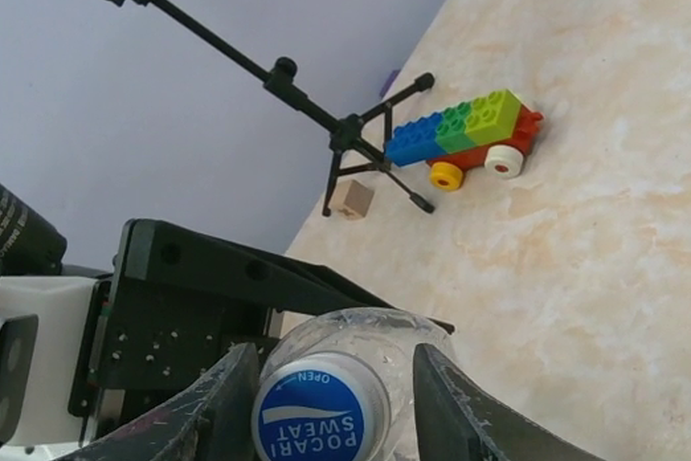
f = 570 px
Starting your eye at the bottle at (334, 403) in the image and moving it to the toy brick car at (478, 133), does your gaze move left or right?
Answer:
right
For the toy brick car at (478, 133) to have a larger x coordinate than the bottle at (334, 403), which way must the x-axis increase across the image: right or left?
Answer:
right
